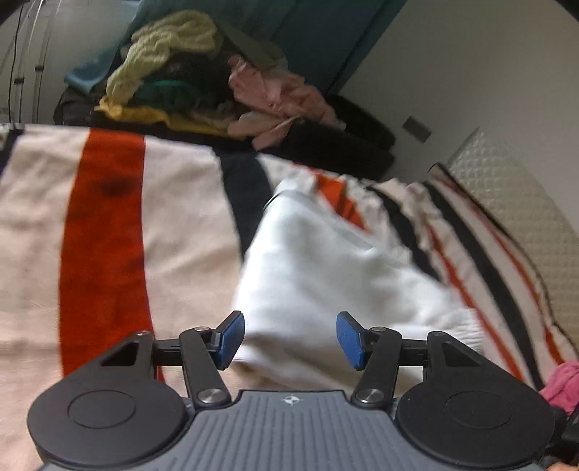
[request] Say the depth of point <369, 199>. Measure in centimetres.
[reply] About 59.1cm from the camera.
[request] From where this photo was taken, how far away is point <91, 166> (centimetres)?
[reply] The depth is 25.4cm.
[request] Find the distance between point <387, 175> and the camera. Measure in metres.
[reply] Estimated at 1.444m.
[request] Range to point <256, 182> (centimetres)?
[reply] Approximately 40.9cm.
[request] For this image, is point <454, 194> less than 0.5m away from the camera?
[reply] Nope.
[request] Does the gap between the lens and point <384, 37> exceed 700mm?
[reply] Yep.
